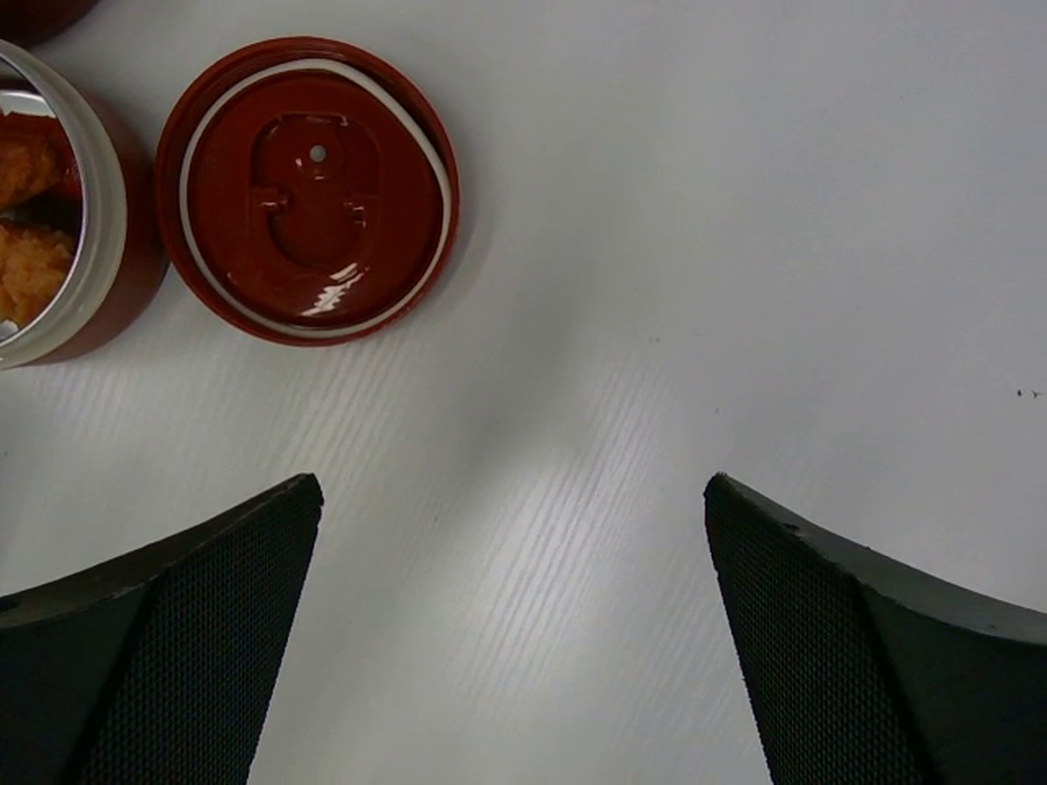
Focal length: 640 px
Grasp planning: width of the red lid at 306,175? Measure in meters. No need to be exact. Digits only.
Answer:
0.11
